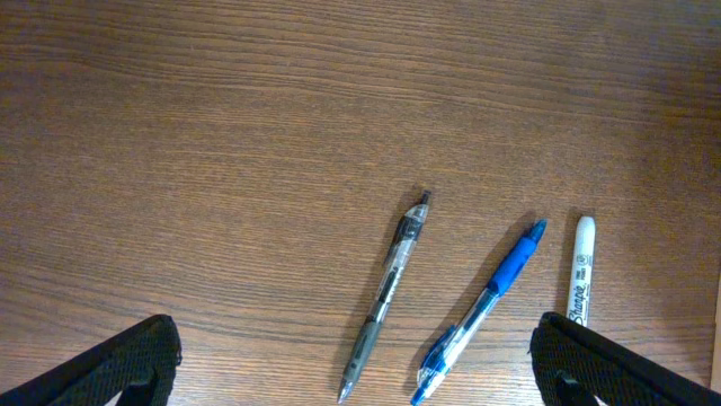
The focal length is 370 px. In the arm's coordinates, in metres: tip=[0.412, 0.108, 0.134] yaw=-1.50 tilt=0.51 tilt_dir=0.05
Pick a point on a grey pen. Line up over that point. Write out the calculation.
Grey pen: pixel (411, 221)
Going straight down, the gripper lands at: (355, 268)
Offset right in the picture: about 0.035 m
Offset up in the picture: about 0.031 m
Picture right, in the arm's axes = (cos(yaw), sin(yaw)) = (cos(-1.50), sin(-1.50)) = (0.071, -0.997)
Picture up, in the arm's axes = (-sin(yaw), cos(yaw)) = (0.997, 0.071)
Move = offset right * picture right + offset up * picture up = 0.035 * (0.071, -0.997) + 0.031 * (0.997, 0.071) = (0.033, -0.033) m
Goal = tip + move = (0.412, 0.108) + (0.033, -0.033) = (0.445, 0.075) m
Length of the move = sqrt(0.033^2 + (-0.033)^2) = 0.047 m
Lined up before the move (within 0.02 m)? 0.047 >= 0.02, so no
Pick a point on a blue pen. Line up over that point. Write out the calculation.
Blue pen: pixel (442, 356)
Going straight down, the gripper lands at: (355, 268)
Offset right in the picture: about 0.055 m
Offset up in the picture: about -0.054 m
Picture right, in the arm's axes = (cos(yaw), sin(yaw)) = (cos(-1.50), sin(-1.50)) = (0.071, -0.997)
Picture up, in the arm's axes = (-sin(yaw), cos(yaw)) = (0.997, 0.071)
Move = offset right * picture right + offset up * picture up = 0.055 * (0.071, -0.997) + (-0.054) * (0.997, 0.071) = (-0.050, -0.059) m
Goal = tip + move = (0.412, 0.108) + (-0.050, -0.059) = (0.362, 0.049) m
Length of the move = sqrt((-0.050)^2 + (-0.059)^2) = 0.077 m
Lined up before the move (within 0.02 m)? 0.077 >= 0.02, so no
